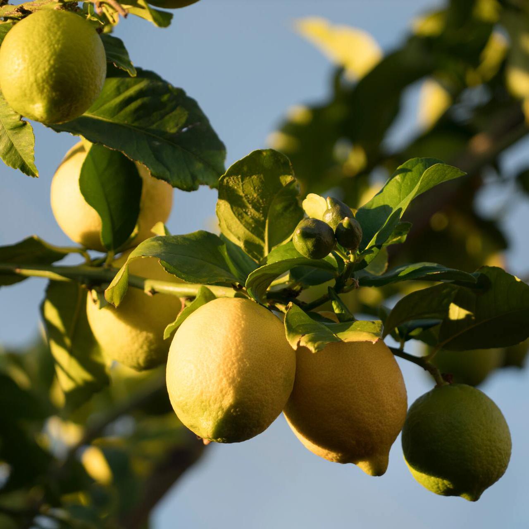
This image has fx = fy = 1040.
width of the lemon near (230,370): 6.9 centimeters.
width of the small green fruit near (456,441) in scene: 5.6 centimeters.
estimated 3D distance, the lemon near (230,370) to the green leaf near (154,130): 18.2 centimeters.
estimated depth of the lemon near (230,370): 49.4 centimeters.
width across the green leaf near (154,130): 4.7 centimeters.
